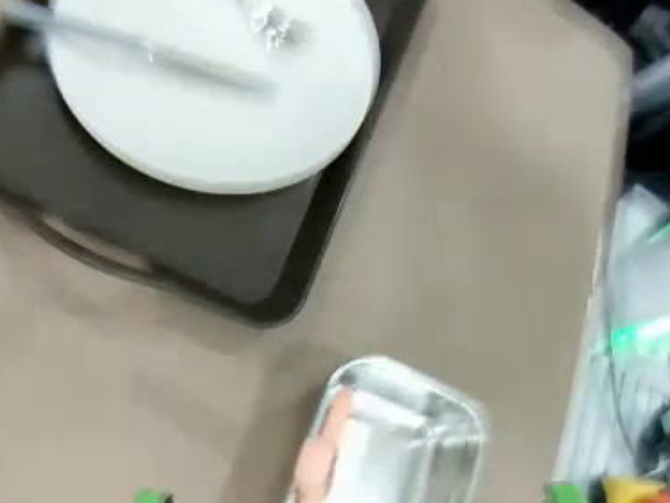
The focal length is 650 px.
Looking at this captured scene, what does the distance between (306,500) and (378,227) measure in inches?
8.95

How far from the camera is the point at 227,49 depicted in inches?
19.40

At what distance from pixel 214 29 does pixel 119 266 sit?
0.21 metres

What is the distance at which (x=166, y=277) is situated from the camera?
0.43 metres

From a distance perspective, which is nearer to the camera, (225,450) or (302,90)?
(225,450)

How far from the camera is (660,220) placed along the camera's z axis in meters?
0.89

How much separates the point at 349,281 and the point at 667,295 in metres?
0.48

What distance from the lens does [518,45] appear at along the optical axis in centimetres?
65.0

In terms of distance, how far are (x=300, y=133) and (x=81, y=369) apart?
234 mm

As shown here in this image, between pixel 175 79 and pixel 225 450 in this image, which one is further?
pixel 175 79

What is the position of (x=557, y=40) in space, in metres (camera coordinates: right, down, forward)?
(0.248, -0.242, 0.683)

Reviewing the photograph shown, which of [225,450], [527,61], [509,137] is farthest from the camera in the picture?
[527,61]

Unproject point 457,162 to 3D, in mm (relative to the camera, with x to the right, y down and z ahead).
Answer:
(108, -80, 570)

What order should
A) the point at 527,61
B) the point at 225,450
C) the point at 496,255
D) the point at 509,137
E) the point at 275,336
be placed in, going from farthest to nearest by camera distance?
the point at 527,61 > the point at 509,137 > the point at 496,255 > the point at 275,336 > the point at 225,450

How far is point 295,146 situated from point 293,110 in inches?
1.32

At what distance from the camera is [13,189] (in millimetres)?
408

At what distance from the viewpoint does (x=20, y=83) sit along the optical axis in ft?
1.41

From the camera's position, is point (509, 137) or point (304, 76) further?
point (509, 137)

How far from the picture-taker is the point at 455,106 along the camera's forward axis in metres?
0.59

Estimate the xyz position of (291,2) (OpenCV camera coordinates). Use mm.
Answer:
(-37, -211, 526)

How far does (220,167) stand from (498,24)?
0.37 meters

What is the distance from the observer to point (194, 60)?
0.48m

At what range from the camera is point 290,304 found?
44.3 centimetres
